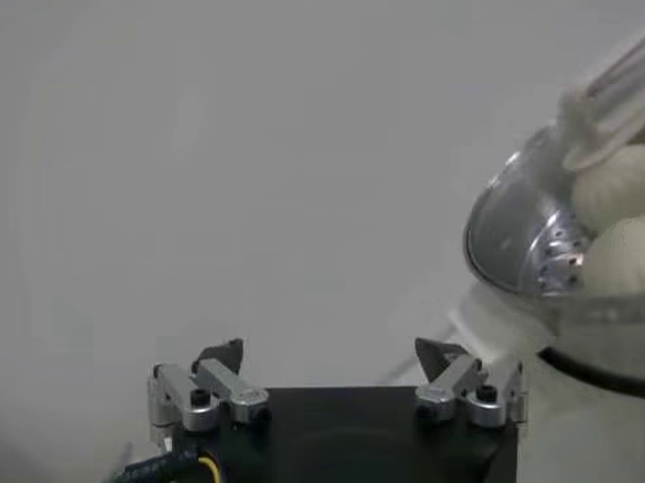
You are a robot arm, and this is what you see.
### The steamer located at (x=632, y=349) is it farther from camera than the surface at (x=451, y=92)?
No.

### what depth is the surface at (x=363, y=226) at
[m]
0.619

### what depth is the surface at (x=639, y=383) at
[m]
0.241

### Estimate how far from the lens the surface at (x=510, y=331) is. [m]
0.276

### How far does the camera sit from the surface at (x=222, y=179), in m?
0.595

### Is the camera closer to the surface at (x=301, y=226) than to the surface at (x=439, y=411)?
No.

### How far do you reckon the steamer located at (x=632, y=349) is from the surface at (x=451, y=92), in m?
0.437

